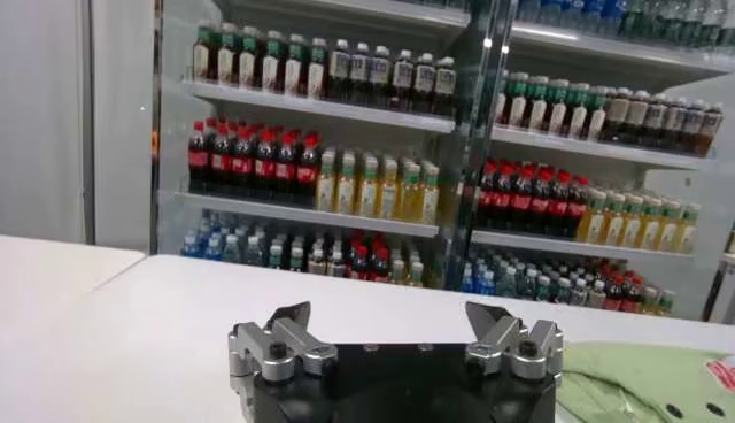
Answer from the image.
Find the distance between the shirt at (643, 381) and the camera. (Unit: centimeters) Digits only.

41.0

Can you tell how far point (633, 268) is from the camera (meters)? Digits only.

1.710

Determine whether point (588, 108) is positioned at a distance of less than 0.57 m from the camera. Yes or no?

No

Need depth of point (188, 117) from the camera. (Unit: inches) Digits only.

51.1

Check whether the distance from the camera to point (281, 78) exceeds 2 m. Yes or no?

No

